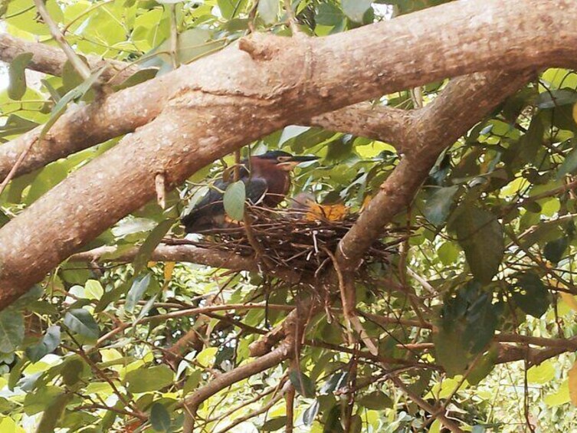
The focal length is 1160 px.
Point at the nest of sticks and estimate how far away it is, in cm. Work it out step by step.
Position in the image: (296, 238)
Endpoints: (202, 234), (403, 240)
Span in pixels = √((403 − 202)² + (240 − 234)²) = 201 px
Physical span ≈ 47.4 cm
Distance from the camera = focal length × physical span ÷ span in pixels = 1160 × 47.4 ÷ 201 = 273.6 cm
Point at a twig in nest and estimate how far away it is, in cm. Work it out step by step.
Position in the image: (351, 307)
Endpoints: (329, 250), (375, 355)
Span in pixels = √((375 − 329)² + (355 − 250)²) = 115 px
Physical span ≈ 24.0 cm
Distance from the camera = focal length × physical span ÷ span in pixels = 1160 × 24.0 ÷ 115 = 242.1 cm
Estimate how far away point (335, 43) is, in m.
1.775
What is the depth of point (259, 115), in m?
1.771
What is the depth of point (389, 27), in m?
1.768
